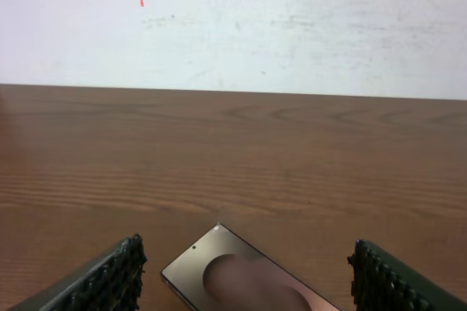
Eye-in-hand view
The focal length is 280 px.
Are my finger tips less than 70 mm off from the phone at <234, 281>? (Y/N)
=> N
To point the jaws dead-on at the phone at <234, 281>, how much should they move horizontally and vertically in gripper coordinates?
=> left: 17 mm, then down: 134 mm
